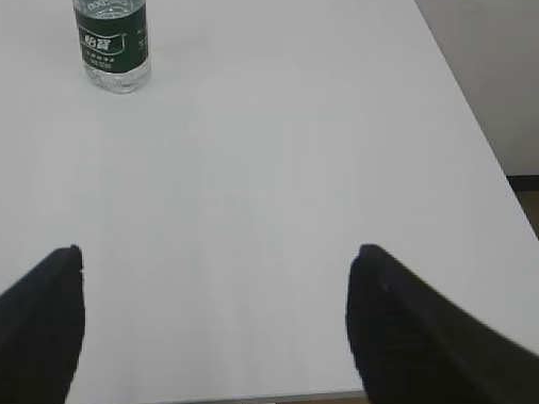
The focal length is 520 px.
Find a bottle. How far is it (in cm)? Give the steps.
Location: (111, 6)
Edge pixels: (72, 7), (145, 1)
Apparent span = √((145 − 72)² + (7 − 1)²) = 73 px
Physical span ≈ 5.7 cm
Depth = focal length × physical span ÷ apparent span = 520 × 5.7 ÷ 73 = 40.6 cm
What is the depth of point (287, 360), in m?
0.329
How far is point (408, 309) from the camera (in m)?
0.088
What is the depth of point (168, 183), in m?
0.410
